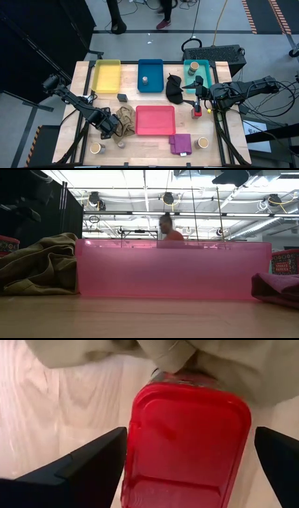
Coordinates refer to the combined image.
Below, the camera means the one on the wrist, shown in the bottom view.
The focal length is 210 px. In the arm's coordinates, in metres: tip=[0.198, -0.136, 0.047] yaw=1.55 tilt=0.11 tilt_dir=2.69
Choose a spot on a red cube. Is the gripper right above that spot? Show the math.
Red cube: at (185, 448)
Where the gripper would land: (189, 438)
Gap right in the picture ≈ -0.005 m
Gap up in the picture ≈ 0.009 m, ignoring height (the point only appears below the landing spot because of the viewpoint)
Picture right, in the arm's axes = (cos(yaw), sin(yaw)) = (cos(1.55), sin(1.55)) = (0.021, 1.000)
Picture up, in the arm's axes = (-sin(yaw), cos(yaw)) = (-1.000, 0.021)
Move = gap right * picture right + gap up * picture up = -0.005 * (0.021, 1.000) + 0.009 * (-1.000, 0.021) = (-0.009, -0.005) m
Target = tip + move = (0.198, -0.136) + (-0.009, -0.005) = (0.189, -0.141) m
Length of the move = sqrt((-0.009)^2 + (-0.005)^2) = 0.010 m
Lined up (within 0.02 m)? 0.010 < 0.02, so yes
